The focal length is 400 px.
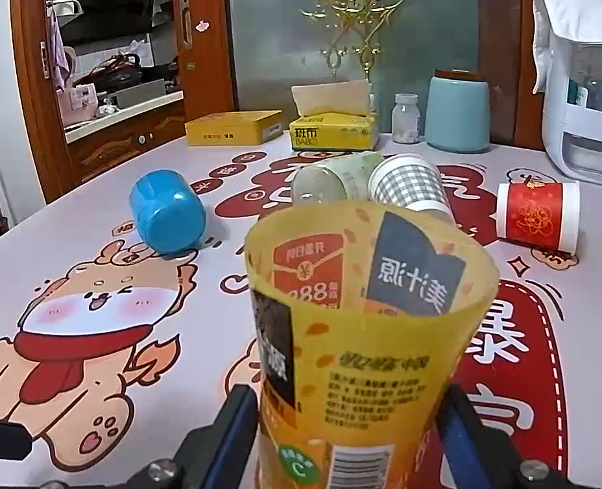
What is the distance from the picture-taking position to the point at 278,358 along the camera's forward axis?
0.295ft

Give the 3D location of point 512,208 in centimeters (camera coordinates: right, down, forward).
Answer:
(18.4, -3.6, 31.4)

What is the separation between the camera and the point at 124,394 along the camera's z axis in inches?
8.66

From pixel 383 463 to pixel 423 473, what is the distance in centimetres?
8.6

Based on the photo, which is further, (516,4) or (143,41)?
(143,41)

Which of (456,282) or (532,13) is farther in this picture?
(532,13)

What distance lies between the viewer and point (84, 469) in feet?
0.558

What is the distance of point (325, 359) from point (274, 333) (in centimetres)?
1.3

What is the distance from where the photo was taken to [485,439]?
0.262 feet

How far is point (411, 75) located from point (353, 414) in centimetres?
75.3

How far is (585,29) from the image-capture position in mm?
363

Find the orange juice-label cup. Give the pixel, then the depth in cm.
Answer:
(346,380), 8.2 cm

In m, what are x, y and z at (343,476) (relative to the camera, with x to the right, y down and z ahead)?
(0.011, 0.064, 0.096)

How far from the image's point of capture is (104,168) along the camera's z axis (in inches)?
58.23

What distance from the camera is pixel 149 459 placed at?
17.8 cm

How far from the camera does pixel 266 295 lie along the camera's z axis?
0.278 feet

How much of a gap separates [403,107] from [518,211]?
0.386 metres

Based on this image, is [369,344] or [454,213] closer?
[369,344]
